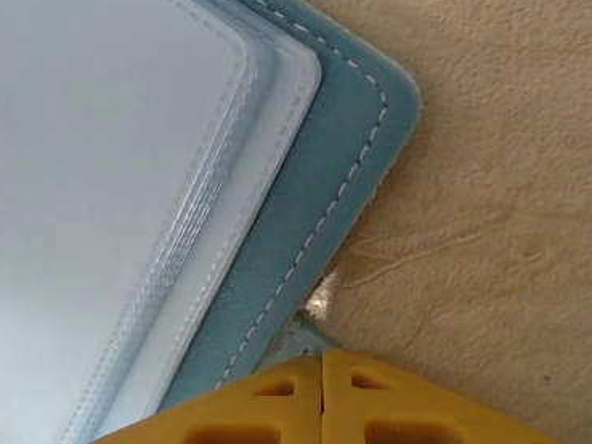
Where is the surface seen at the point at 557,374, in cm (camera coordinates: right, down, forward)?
(3.4, 1.9, 8.2)

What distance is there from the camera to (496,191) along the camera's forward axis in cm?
7.6

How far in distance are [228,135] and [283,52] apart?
1.3cm

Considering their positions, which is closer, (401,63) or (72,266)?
(401,63)

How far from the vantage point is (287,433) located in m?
0.072

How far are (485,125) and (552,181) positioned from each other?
0.033 feet

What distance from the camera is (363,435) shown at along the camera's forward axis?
7.1cm

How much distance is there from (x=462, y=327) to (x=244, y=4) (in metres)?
0.051

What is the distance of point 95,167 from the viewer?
0.295 ft

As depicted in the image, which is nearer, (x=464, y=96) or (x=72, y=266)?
(x=464, y=96)

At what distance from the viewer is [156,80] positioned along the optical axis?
0.262ft

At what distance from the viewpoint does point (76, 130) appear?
89 mm

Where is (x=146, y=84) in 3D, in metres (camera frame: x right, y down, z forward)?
(-0.019, -0.018, 0.081)

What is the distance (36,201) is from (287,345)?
4.4cm

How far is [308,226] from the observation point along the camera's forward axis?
81mm

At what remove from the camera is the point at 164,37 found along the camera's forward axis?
77 mm

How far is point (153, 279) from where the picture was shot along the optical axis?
0.092 metres

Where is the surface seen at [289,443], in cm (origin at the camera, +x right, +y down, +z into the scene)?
(-0.1, 2.3, 7.0)

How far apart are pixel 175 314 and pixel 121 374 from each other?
17 mm
